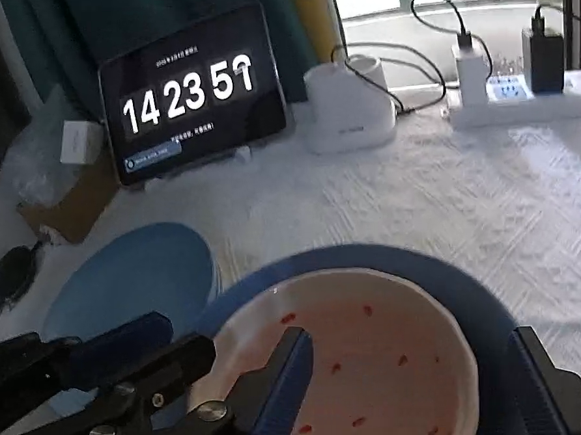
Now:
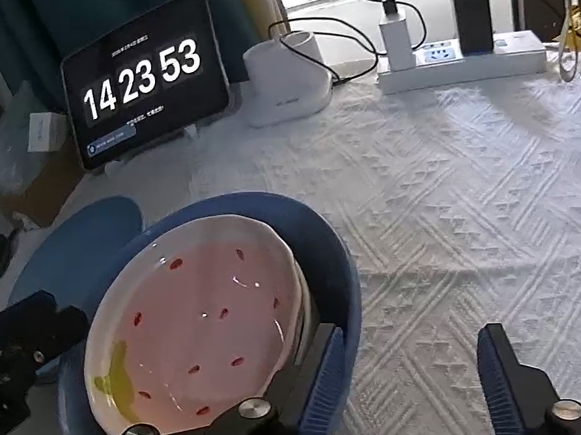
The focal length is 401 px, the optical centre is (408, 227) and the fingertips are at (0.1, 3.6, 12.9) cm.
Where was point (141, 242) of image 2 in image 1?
[249, 288]
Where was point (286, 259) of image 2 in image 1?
[446, 322]
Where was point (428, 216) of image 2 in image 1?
[525, 263]
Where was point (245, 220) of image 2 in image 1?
[387, 280]
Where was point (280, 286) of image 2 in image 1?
[421, 346]
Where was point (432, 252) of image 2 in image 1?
[534, 301]
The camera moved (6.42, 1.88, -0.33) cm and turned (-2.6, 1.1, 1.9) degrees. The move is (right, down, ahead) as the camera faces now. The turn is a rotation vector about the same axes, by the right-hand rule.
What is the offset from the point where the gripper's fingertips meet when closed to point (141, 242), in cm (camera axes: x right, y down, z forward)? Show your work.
Same point in image 1: (249, 288)
Lens distortion: too large to triangulate
Depth by eye: about 19.0 cm
Right of the camera: about -15.1 cm
Down from the camera: about 0.9 cm
Offset = (right, down, depth) - fingertips = (-15.1, 0.9, 19.0) - (0.1, 3.6, 12.9) = (-15.2, -2.7, 6.1) cm
Between the fingers? no
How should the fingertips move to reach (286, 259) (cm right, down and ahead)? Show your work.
Same point in image 1: (446, 322)
Lens distortion: small
With the camera's turn undone = (446, 322) rotated by (2.6, -1.1, -1.9) degrees = (441, 302)
Parallax in x = 441 - 286 = 155 px
Pixels from centre = 441 - 408 = 33 px
Depth = (focal length * move right - pixels from centre * move ahead) / parallax = (401 * 6.42 - 33 * (-0.33)) / 155 = (2574.42 - (-10.89)) / 155 = 2585.31 / 155 = 16.7 cm
Right of the camera: about -5.2 cm
Down from the camera: about 1.4 cm
Offset = (right, down, depth) - fingertips = (-5.2, 1.4, 16.7) - (0.1, 3.6, 12.9) = (-5.3, -2.2, 3.8) cm
Between the fingers? no
